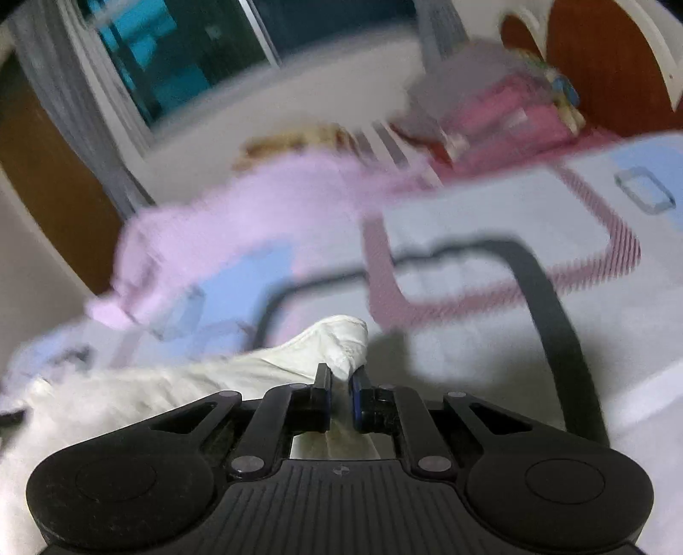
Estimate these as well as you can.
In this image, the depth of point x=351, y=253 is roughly 29.0 cm.
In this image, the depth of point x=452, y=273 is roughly 22.9 cm.
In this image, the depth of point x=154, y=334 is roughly 33.4 cm.
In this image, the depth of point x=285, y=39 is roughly 114.7 cm.
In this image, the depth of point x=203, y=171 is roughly 152.9 cm.
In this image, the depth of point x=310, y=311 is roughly 25.9 cm.
